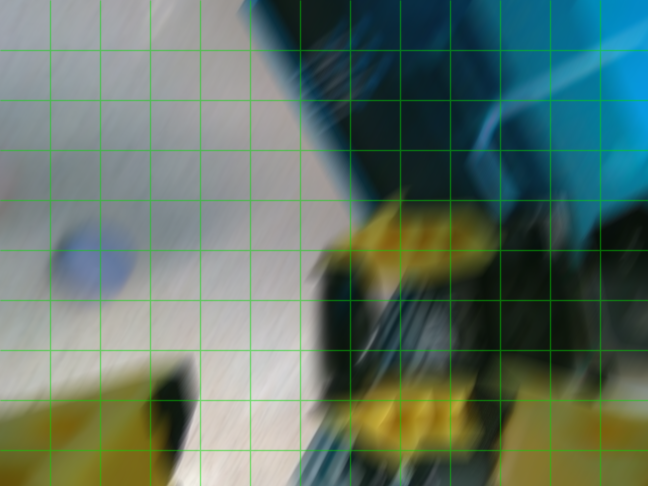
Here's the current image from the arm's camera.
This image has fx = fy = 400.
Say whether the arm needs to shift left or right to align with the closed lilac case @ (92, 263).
Left.
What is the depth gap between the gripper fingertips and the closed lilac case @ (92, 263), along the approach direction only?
Roughly 16.4cm.
